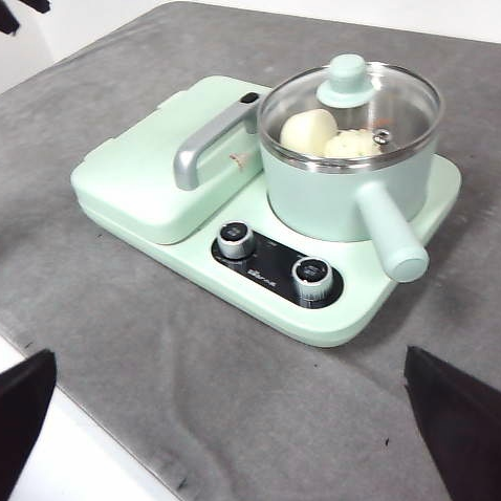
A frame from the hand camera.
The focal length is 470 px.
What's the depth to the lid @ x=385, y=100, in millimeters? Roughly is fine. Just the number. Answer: 430
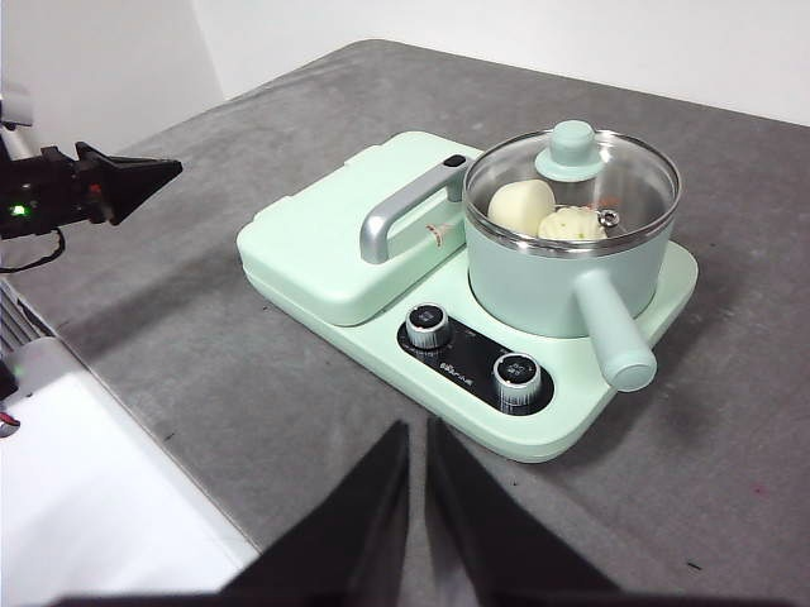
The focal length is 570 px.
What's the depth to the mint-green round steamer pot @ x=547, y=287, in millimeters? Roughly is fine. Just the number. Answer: 403
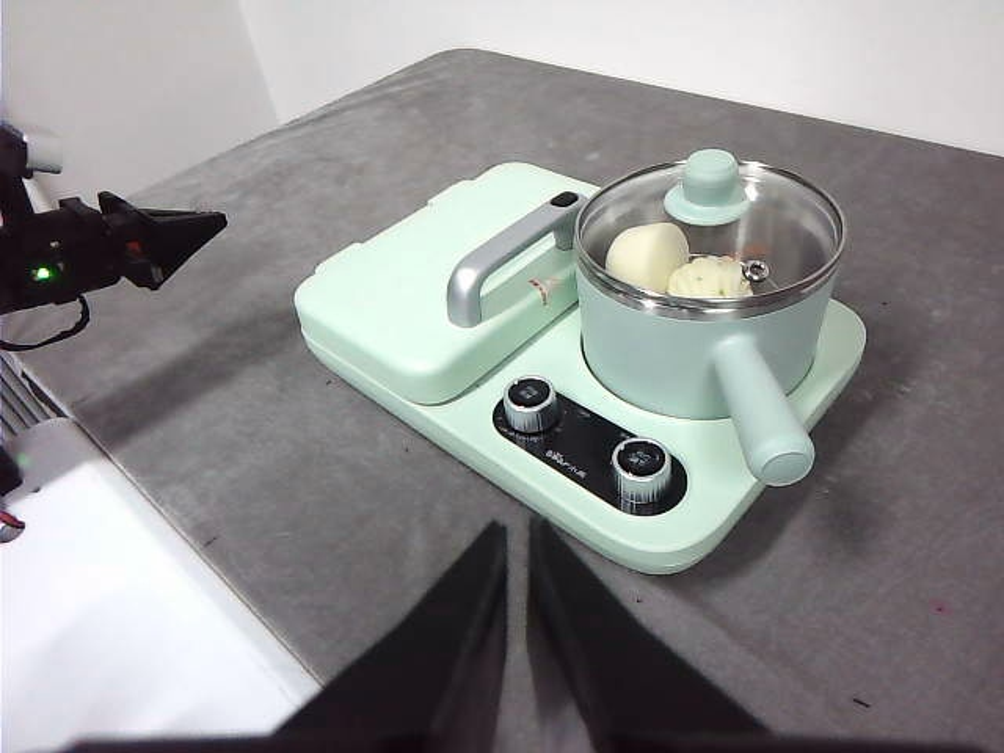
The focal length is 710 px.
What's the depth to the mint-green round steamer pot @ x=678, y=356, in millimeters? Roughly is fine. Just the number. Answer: 404
